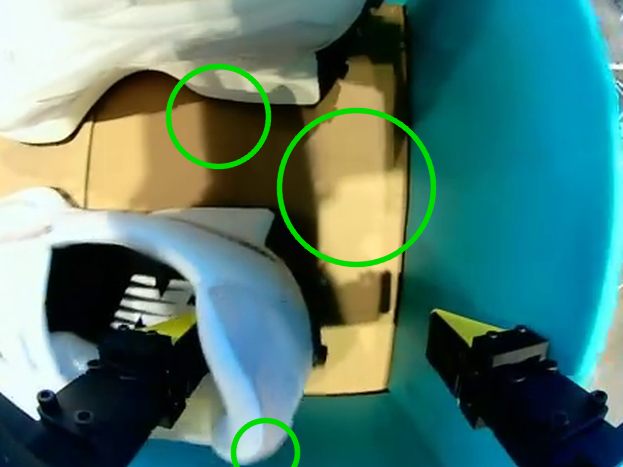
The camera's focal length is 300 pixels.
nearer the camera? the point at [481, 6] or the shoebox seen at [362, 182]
point at [481, 6]
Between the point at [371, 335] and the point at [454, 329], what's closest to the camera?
point at [454, 329]
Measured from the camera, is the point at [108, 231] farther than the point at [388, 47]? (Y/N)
N
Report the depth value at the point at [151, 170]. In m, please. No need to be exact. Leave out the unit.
0.16
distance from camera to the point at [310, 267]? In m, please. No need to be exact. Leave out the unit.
0.17
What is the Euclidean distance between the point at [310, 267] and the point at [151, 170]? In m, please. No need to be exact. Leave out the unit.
0.11
